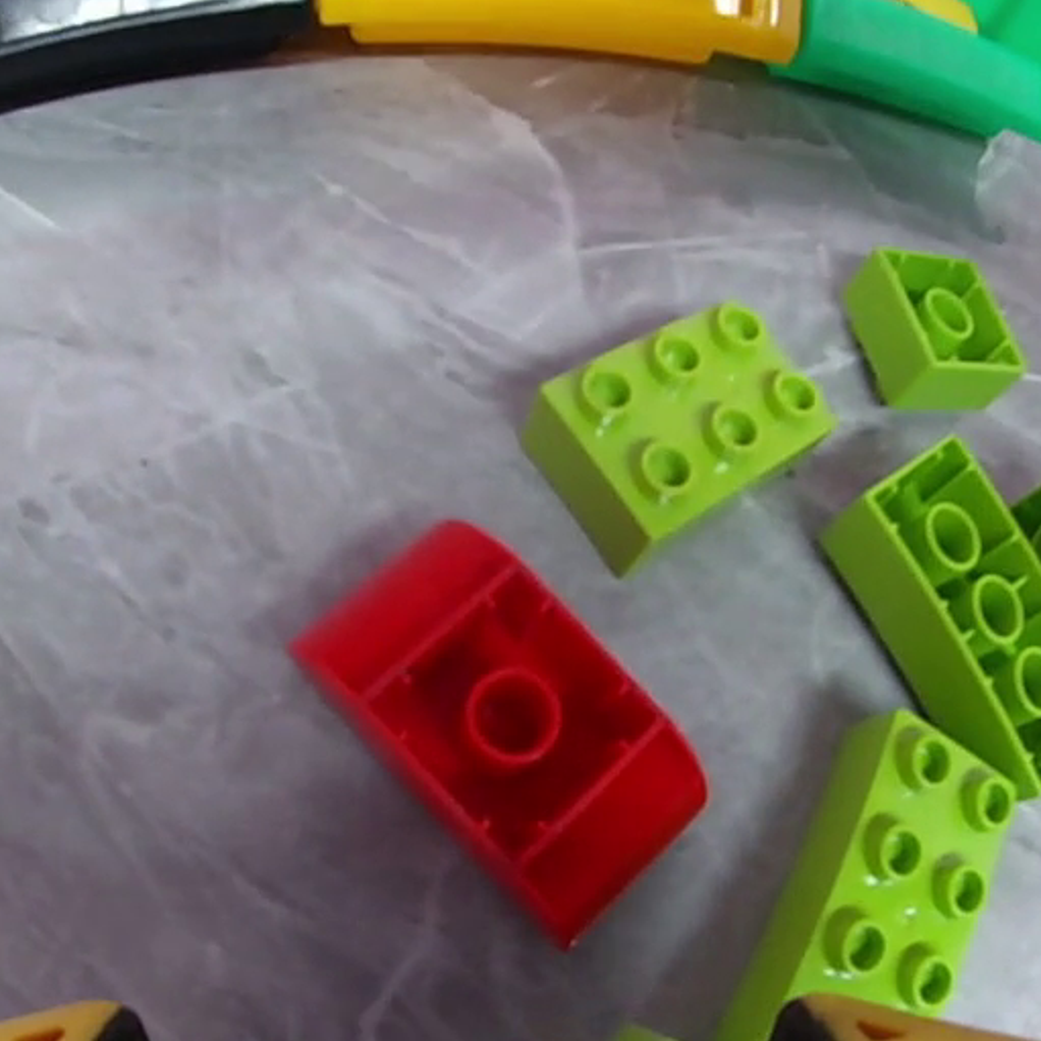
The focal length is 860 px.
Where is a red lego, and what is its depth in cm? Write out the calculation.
Location: (463, 671)
Opposite edges: (375, 576), (645, 864)
Apparent span = √((645 - 375)² + (864 - 576)²) = 395 px
Physical span ≈ 5.7 cm
Depth = focal length · physical span / apparent span = 860 · 5.7 / 395 = 12.4 cm
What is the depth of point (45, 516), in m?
0.139
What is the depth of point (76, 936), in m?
0.120
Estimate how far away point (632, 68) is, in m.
0.195
